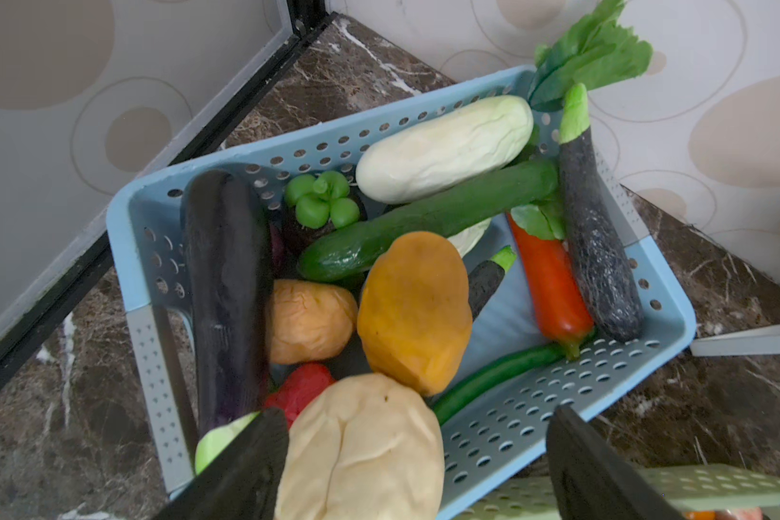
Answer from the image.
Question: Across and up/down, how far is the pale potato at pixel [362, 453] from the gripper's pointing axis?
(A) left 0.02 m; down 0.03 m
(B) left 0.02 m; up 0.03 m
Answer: (A) left 0.02 m; down 0.03 m

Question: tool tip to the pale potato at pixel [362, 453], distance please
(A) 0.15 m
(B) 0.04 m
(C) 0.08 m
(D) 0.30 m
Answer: (B) 0.04 m

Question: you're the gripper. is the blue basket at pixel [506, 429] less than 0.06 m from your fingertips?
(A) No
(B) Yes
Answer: (A) No

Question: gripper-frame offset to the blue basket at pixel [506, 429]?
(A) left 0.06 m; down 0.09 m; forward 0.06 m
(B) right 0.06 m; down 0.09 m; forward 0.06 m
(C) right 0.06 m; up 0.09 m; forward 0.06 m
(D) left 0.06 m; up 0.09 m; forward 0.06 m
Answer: (B) right 0.06 m; down 0.09 m; forward 0.06 m

